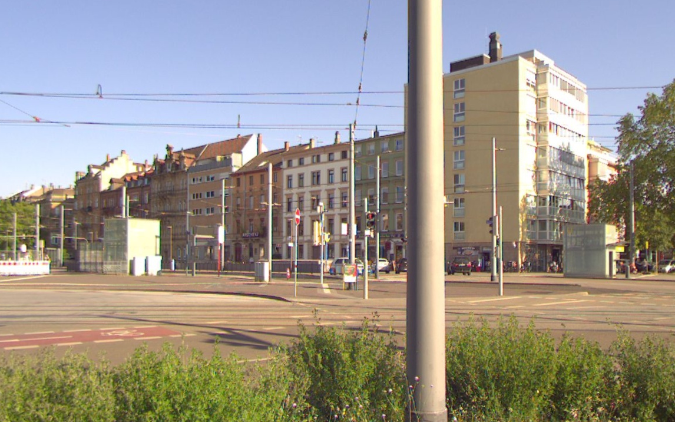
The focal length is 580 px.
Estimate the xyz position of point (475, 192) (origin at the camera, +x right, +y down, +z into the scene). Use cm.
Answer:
(1588, -203, 6650)

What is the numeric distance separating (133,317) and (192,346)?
5070 mm

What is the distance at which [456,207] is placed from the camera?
6847 centimetres

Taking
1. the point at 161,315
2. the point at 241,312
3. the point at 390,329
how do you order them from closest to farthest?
1. the point at 390,329
2. the point at 161,315
3. the point at 241,312

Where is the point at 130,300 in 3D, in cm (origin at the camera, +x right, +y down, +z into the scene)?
(-668, 278, 1876)

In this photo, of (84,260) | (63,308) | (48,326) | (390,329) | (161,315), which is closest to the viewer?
(390,329)

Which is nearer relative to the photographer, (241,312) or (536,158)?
(241,312)

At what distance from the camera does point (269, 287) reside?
24909 mm

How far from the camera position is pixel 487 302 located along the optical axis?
1846 cm

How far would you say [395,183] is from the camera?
253 ft

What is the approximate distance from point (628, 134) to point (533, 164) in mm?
11068

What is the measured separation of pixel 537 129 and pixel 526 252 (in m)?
13.6

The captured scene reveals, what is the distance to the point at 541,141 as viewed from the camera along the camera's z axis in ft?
218

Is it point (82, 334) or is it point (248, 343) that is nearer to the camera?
point (248, 343)

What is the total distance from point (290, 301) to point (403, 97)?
15.0m

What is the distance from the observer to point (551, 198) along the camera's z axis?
6700 centimetres

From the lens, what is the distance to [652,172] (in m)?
58.2

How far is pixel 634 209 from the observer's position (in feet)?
195

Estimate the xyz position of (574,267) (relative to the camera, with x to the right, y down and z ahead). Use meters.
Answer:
(19.47, 4.44, 47.01)

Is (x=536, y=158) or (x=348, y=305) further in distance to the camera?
(x=536, y=158)

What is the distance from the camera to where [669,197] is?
232 feet

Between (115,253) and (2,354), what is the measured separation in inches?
1494

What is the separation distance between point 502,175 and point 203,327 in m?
56.9
